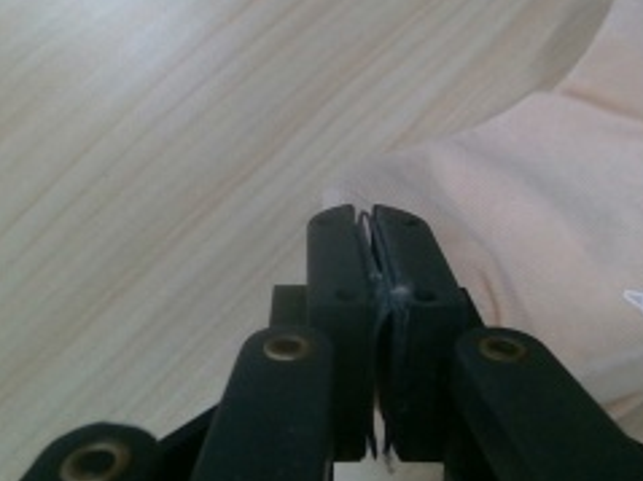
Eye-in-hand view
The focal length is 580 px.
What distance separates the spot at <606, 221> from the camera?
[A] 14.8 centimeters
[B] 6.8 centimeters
[A] 14.8 centimeters
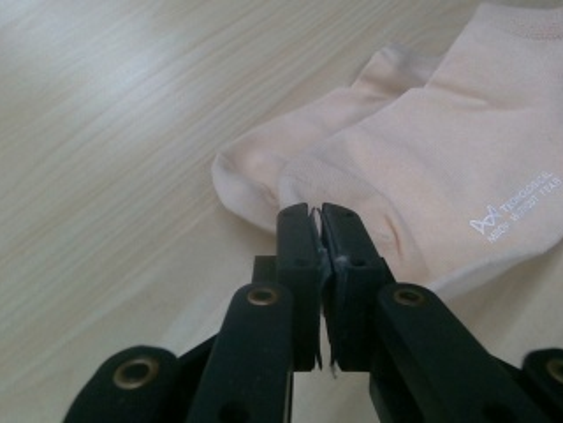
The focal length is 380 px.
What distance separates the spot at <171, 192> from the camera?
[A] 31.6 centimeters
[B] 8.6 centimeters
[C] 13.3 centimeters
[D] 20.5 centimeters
[D] 20.5 centimeters
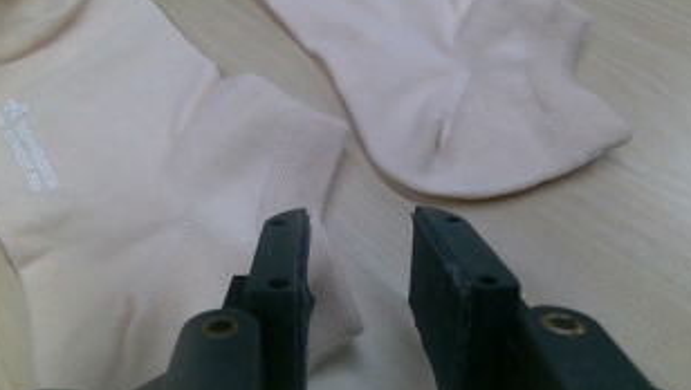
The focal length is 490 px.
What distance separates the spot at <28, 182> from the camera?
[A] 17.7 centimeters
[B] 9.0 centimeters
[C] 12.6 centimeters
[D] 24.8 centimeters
[C] 12.6 centimeters
